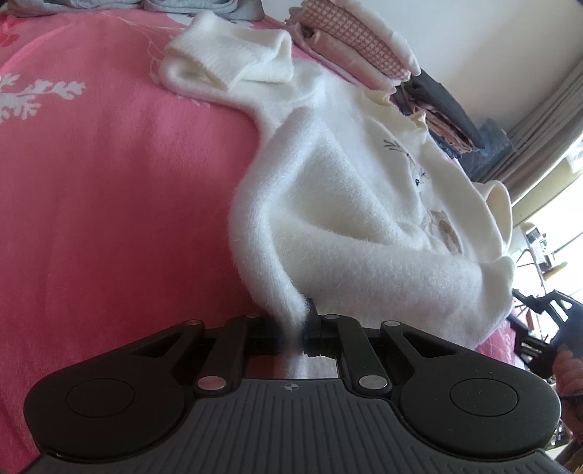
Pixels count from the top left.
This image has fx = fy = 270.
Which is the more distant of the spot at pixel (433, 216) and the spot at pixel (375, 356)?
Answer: spot at pixel (433, 216)
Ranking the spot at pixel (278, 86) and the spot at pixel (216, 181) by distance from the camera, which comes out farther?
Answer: spot at pixel (278, 86)
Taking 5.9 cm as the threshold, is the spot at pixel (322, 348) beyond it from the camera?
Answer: yes
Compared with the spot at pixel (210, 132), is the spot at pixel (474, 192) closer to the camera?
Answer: no
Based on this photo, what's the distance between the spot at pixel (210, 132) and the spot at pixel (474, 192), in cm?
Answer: 41.5
